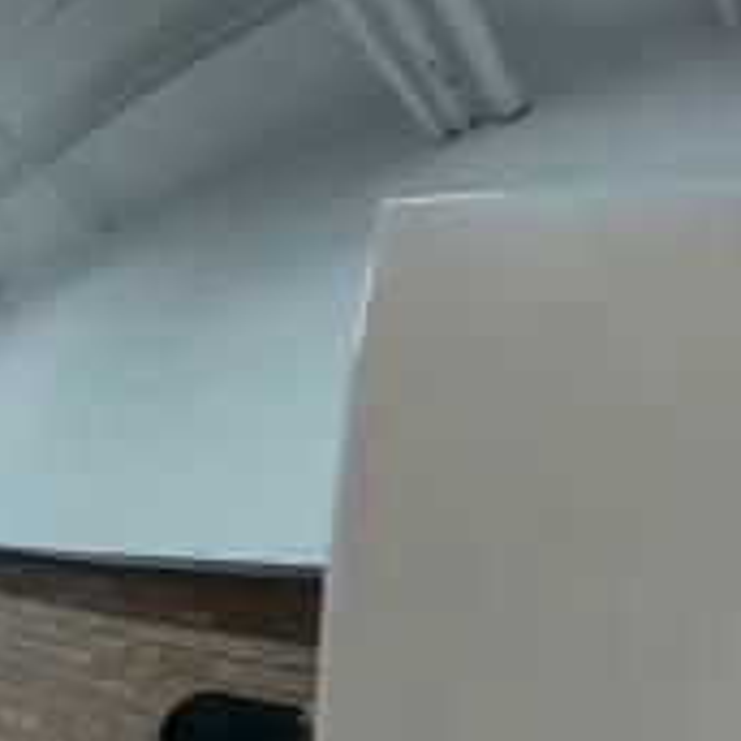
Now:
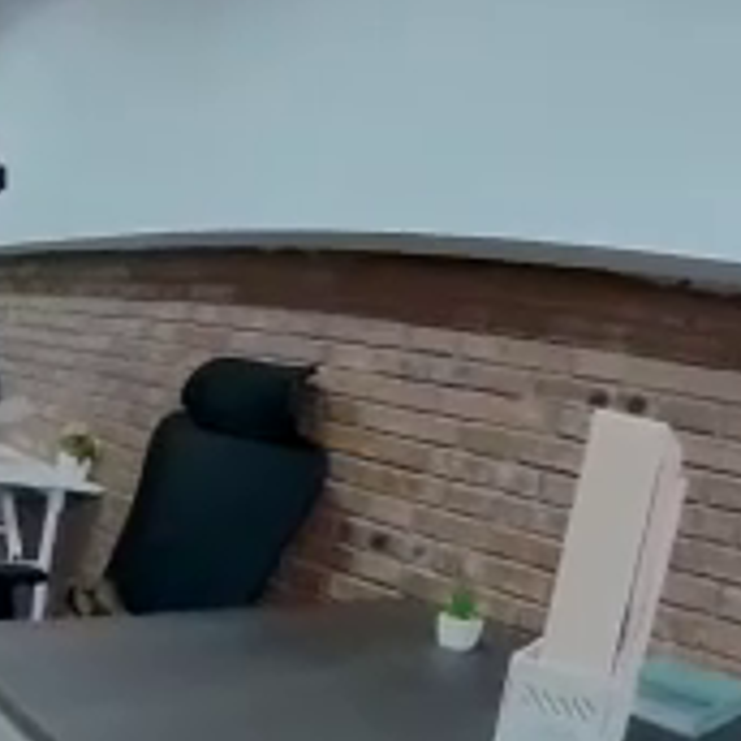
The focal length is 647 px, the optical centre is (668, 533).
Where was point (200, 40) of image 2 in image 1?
[185, 358]
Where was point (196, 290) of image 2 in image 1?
[178, 614]
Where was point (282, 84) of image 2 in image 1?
[262, 408]
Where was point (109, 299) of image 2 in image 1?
[93, 613]
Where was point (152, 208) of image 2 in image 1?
[136, 528]
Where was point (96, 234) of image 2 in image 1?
[81, 548]
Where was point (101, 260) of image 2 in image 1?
[87, 571]
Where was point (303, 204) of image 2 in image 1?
[284, 536]
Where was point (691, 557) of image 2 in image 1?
out of view
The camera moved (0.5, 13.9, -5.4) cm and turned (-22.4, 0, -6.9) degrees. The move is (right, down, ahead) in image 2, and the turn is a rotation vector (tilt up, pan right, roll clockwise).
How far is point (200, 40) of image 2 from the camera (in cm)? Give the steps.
Match in image 1: (185, 358)
Lens distortion: too large to triangulate
Depth ≈ 136.7 cm
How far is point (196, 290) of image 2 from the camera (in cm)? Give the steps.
Match in image 1: (178, 614)
Lens distortion: too large to triangulate
Depth ≈ 143.1 cm
